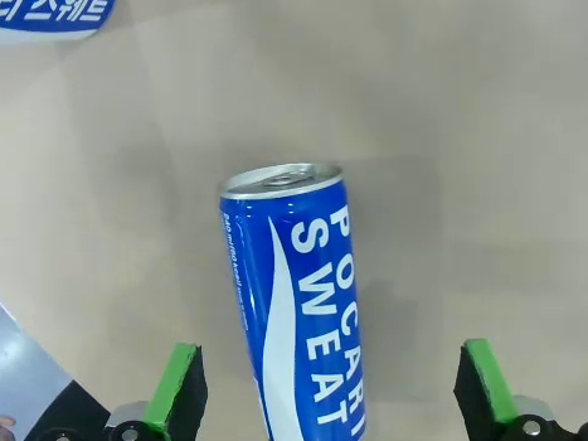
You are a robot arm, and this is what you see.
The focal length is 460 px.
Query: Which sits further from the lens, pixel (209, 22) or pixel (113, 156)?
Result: pixel (113, 156)
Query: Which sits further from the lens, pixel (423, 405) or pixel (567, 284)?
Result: pixel (423, 405)
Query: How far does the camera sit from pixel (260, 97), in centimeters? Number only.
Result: 19.5
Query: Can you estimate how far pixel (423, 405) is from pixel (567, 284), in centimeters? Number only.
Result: 9.9
